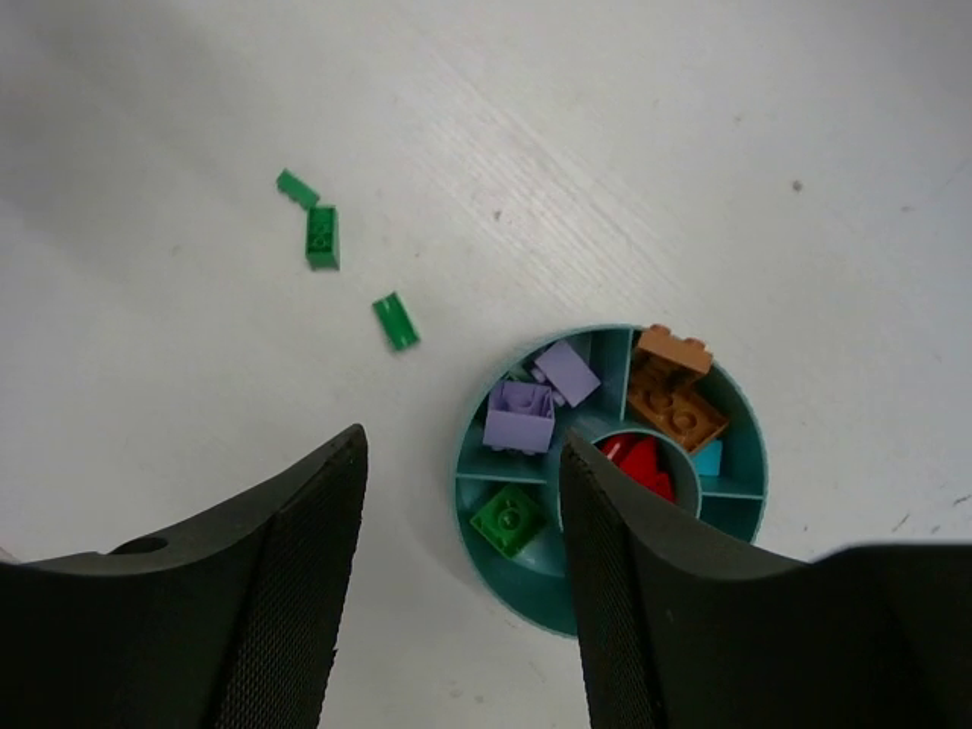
### camera frame: the location of the small green lego located at x=511, y=520 relative to the purple lego located at x=521, y=406, as left/right, up/down, forward/back distances?
Options: 0.4cm to the left; 6.3cm down; 2.9cm forward | 0.4cm to the left; 6.3cm up; 2.9cm forward
0.4cm to the left; 6.3cm down; 2.9cm forward

### Which lateral side of the fingertips, as seen in the photo, is the green brick located at x=322, y=219 on?
Options: right | left
left

### The purple lego located at x=521, y=406 stays where it is. Does the brown lego located at x=679, y=413 need to be moved left or right to reach it?
Options: left | right
left

### On the screen, which way vertically is the green brick located at x=322, y=219 from the purple lego located at x=521, y=406? Up or down?
Options: up | down
up

### To get to the green brick located at x=322, y=219, what vertical direction in the photo does the brown lego located at x=679, y=413 need to move in?
Options: up | down
up

